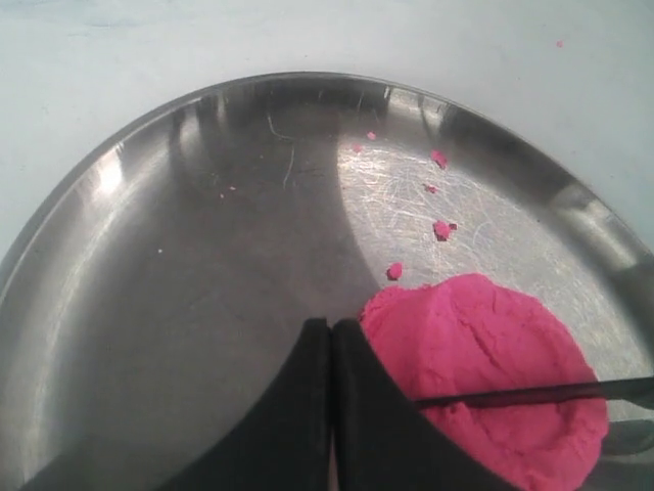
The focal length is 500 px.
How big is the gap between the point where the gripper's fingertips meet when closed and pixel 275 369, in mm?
39

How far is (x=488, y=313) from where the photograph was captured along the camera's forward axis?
15.4 centimetres

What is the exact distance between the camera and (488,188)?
0.232m

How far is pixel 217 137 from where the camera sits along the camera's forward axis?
0.607 feet

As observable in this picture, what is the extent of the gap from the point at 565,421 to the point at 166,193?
13.8 cm

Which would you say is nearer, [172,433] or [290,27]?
[172,433]

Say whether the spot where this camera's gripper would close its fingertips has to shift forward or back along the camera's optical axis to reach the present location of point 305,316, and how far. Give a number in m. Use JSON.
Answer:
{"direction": "forward", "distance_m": 0.046}

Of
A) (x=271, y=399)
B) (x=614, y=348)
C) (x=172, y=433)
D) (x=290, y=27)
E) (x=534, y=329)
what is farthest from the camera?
(x=290, y=27)

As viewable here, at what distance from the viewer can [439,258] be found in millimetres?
200

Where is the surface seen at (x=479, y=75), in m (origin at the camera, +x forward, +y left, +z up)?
(0.295, -0.090, 0.086)

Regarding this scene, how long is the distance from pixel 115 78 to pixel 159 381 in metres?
0.124

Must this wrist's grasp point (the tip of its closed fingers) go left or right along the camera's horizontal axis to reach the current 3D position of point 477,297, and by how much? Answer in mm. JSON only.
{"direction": "right", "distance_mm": 45}

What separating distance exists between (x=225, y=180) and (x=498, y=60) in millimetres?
212

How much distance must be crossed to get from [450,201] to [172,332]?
0.426 feet

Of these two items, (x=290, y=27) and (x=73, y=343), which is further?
(x=290, y=27)

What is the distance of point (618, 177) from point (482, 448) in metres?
0.216

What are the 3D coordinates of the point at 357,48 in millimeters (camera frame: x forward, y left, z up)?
(272, -17, 93)

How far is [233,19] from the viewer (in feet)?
0.823

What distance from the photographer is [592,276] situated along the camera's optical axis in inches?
8.84

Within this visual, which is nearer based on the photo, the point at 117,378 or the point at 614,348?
the point at 117,378

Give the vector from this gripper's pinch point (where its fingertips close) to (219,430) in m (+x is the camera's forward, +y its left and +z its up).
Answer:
(0.018, 0.031, -0.024)

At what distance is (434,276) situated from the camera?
0.194 meters

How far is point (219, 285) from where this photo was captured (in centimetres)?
16.0

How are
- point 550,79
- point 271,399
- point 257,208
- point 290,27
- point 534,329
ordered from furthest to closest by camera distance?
point 550,79 → point 290,27 → point 257,208 → point 534,329 → point 271,399

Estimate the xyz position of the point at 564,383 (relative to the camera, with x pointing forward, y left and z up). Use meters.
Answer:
(0.148, -0.069, -0.047)

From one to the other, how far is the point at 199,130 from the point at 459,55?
7.27 inches

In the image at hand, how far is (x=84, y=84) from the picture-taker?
19.5cm
